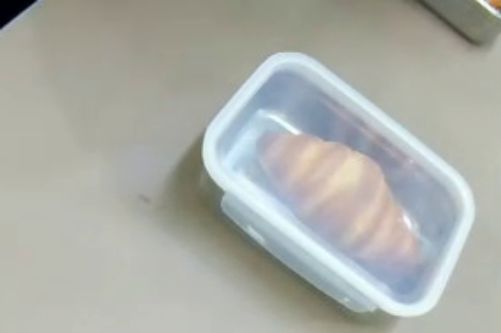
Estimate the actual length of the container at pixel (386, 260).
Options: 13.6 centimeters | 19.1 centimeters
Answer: 19.1 centimeters
